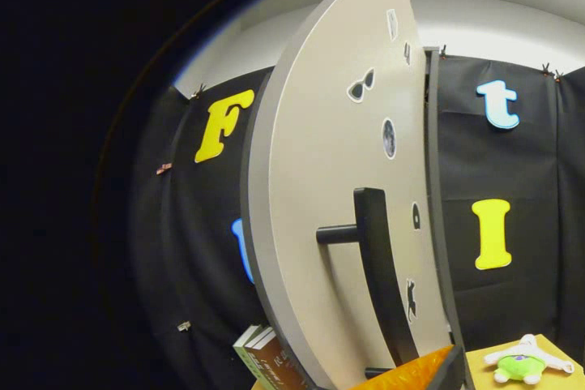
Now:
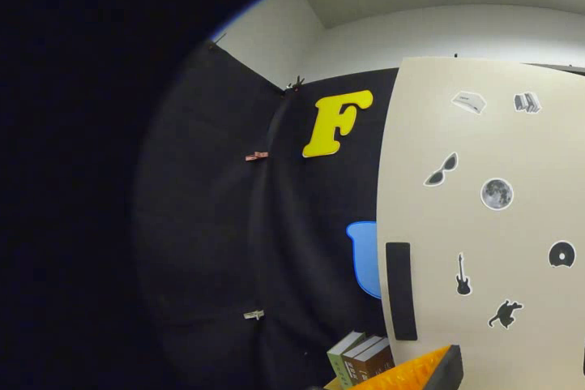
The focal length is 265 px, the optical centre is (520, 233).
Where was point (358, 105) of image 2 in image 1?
[241, 105]
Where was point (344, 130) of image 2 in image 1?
[227, 132]
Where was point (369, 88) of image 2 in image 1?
[252, 87]
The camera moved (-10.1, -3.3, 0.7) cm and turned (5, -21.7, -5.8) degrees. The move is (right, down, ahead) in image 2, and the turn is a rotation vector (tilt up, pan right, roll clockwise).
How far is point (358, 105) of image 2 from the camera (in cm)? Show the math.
Match in image 1: (241, 105)
Lens distortion: too large to triangulate
Depth: about 74.6 cm
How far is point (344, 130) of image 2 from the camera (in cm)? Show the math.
Match in image 1: (227, 132)
Lens distortion: too large to triangulate
Depth: about 74.4 cm
